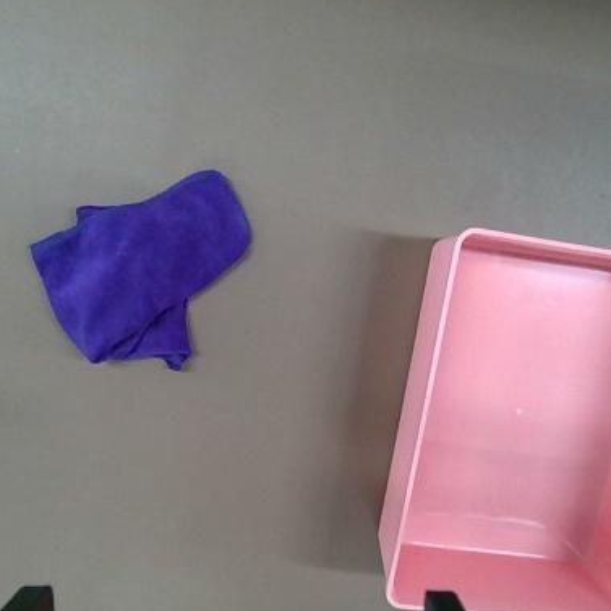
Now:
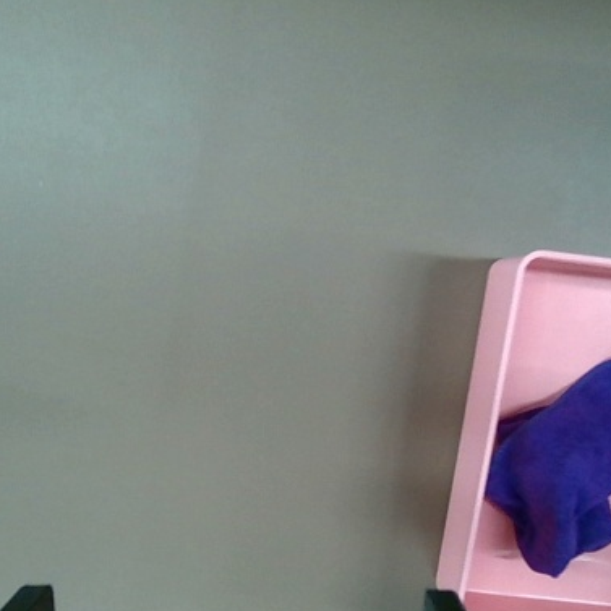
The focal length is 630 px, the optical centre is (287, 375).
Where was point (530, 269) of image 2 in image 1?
[465, 247]
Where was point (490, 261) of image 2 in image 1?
[433, 240]
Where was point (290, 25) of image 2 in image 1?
[258, 14]
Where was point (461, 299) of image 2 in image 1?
[406, 274]
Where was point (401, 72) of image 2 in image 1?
[357, 64]
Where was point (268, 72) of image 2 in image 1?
[236, 56]
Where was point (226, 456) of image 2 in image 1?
[186, 415]
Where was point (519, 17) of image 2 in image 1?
[464, 21]
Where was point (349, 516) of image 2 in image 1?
[299, 473]
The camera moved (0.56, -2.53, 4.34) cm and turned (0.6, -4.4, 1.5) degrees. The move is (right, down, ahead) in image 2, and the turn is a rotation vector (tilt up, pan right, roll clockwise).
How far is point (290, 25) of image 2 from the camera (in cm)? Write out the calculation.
Same point in image 1: (258, 14)
Lens distortion: small
With the camera's turn undone = (258, 14) rotated by (-0.6, 4.4, -1.5) degrees = (297, 23)
Parallax in x = 297 - 290 = 7 px, too small to triangulate
Depth: about 47.1 cm
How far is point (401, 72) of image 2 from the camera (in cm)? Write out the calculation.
Same point in image 1: (357, 64)
Lens distortion: small
With the camera's turn undone = (357, 64) rotated by (-0.6, 4.4, -1.5) degrees = (398, 66)
Parallax in y = 66 - 72 = -6 px, too small to triangulate
Depth: about 47.6 cm
